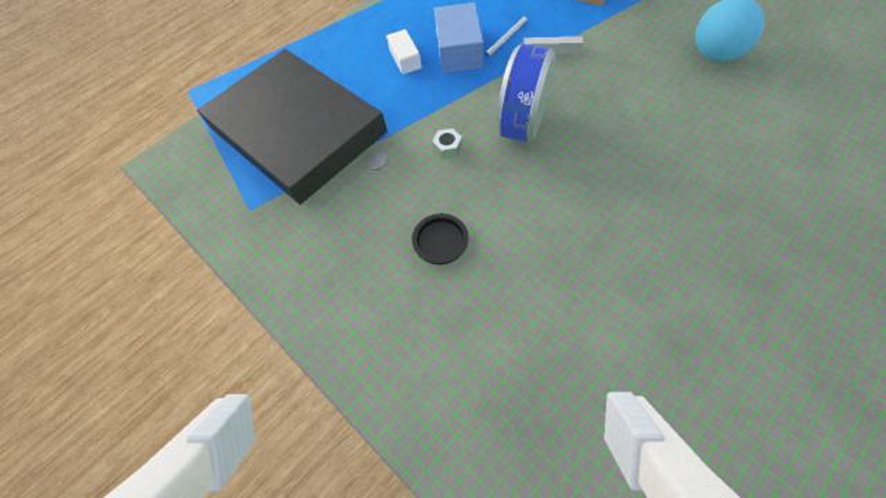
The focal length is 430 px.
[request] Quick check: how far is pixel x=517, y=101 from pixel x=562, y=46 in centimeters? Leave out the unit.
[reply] 16.3
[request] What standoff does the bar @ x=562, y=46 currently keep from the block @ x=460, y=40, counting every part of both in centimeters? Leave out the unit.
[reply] 4.8
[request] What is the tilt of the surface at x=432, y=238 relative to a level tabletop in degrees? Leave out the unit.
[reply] 0
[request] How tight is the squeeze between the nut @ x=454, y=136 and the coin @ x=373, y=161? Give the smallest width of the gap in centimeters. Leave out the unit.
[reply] 4.8
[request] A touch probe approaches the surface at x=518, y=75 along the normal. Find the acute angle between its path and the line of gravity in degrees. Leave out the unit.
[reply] 27
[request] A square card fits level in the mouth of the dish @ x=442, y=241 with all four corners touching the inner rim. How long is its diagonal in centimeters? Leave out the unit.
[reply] 4.2
